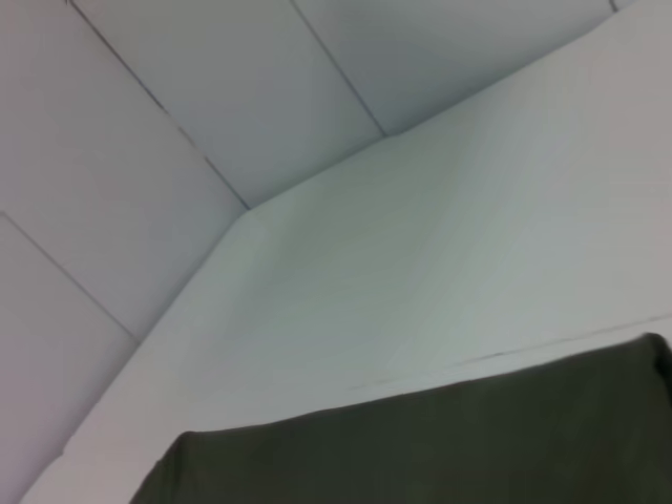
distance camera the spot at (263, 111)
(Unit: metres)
1.118 m
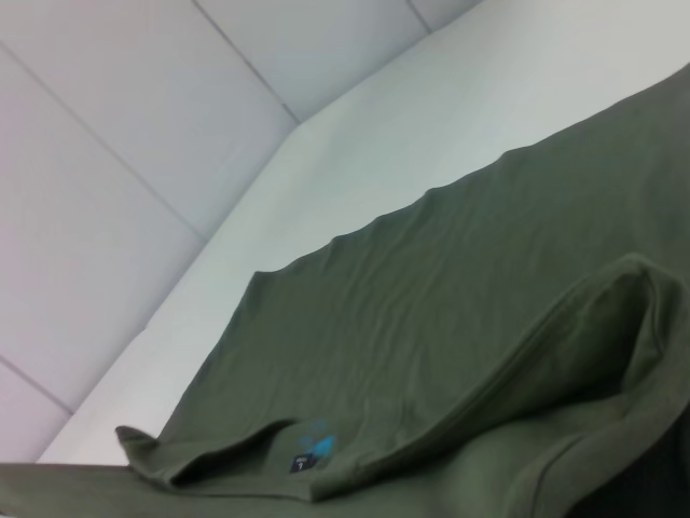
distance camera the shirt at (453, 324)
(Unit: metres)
0.420 m
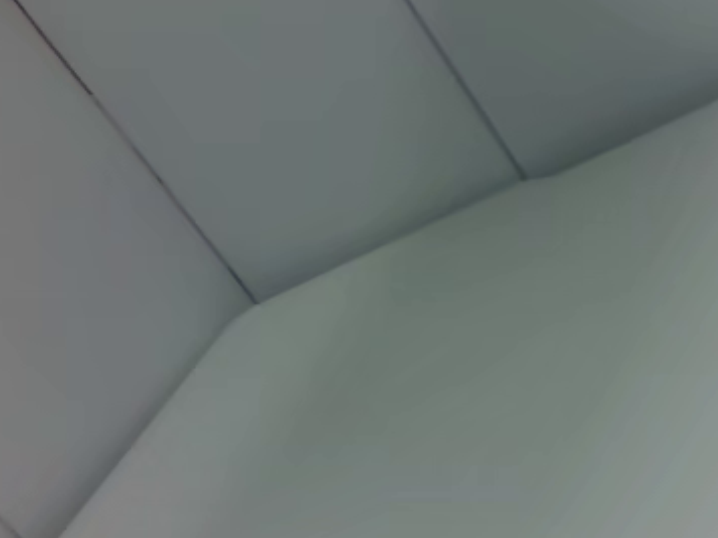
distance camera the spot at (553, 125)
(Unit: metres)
1.014 m
